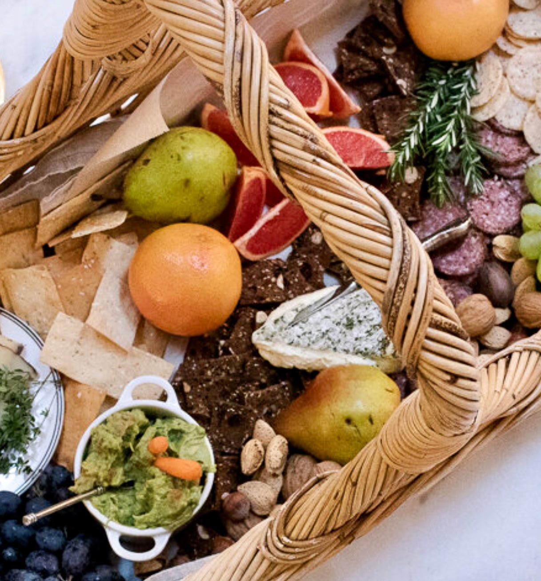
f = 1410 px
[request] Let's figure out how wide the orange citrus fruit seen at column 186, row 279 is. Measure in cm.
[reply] Approximately 9.0 cm
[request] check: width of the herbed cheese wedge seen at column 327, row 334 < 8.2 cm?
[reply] Yes
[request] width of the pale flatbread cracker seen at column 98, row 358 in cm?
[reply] Approximately 4.0 cm
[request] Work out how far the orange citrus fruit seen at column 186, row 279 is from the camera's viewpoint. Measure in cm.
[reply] Approximately 111.0 cm
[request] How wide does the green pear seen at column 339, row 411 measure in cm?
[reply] Approximately 6.7 cm
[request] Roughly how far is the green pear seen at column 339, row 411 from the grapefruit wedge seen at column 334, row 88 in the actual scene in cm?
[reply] Approximately 28.5 cm
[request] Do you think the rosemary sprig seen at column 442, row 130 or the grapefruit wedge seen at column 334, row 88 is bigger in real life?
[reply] The rosemary sprig
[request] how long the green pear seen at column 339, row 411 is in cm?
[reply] Approximately 9.5 cm
